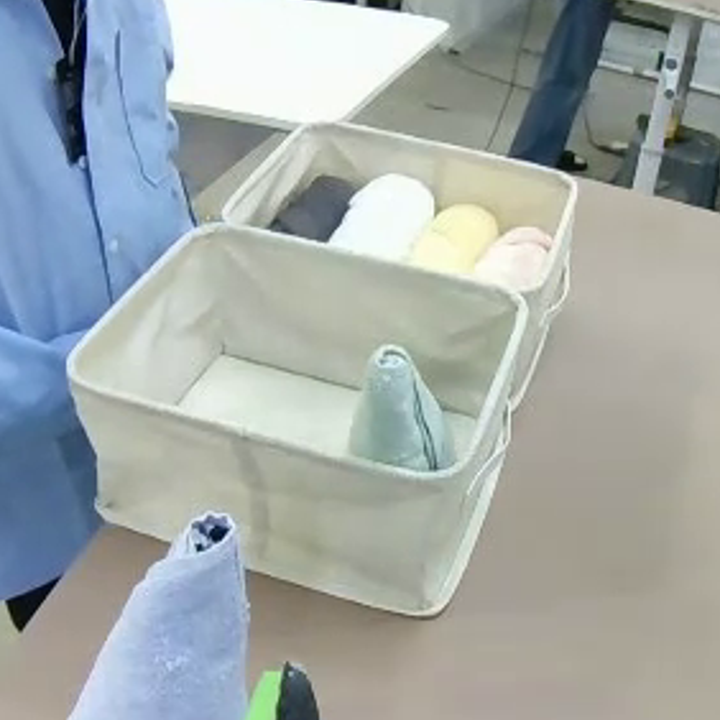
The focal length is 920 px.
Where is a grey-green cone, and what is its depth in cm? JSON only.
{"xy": [402, 412], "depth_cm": 54.4}
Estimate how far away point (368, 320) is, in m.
0.745
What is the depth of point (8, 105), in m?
0.621
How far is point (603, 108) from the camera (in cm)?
360.3
